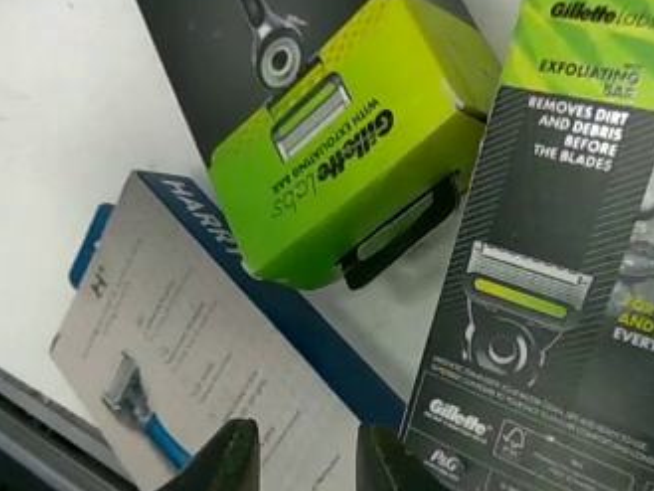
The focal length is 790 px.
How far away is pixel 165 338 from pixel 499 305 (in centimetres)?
16.5

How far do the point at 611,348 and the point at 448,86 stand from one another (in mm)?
89

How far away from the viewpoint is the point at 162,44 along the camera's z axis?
0.312 metres

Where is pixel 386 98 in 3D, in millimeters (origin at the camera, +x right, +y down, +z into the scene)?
(18, -45, 248)

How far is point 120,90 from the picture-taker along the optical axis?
41.4cm

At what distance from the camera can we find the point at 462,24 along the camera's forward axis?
0.272m

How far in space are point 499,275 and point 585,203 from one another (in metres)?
0.030

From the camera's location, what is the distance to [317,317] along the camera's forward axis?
12.68 inches

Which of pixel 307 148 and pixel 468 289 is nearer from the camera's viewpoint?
pixel 468 289

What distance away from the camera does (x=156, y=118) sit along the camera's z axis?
39.5cm

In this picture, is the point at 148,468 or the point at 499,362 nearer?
the point at 499,362

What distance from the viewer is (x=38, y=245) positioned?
45.6 cm

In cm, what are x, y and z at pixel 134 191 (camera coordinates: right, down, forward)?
(-8.6, -2.3, 35.0)

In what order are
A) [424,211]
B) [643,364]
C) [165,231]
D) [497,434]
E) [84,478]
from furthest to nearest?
1. [84,478]
2. [165,231]
3. [424,211]
4. [497,434]
5. [643,364]

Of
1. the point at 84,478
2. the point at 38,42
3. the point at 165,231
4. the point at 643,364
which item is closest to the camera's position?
the point at 643,364

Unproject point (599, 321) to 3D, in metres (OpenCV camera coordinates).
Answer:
(0.070, 0.020, 0.201)

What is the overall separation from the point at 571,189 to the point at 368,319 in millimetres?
121

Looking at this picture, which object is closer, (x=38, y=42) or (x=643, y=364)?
(x=643, y=364)

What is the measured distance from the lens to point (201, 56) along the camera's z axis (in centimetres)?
29.9

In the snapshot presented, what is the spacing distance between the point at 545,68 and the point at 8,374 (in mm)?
389

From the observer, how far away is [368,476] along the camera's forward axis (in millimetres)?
113

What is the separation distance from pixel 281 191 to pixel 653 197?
124 millimetres

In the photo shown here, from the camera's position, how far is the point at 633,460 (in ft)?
0.634
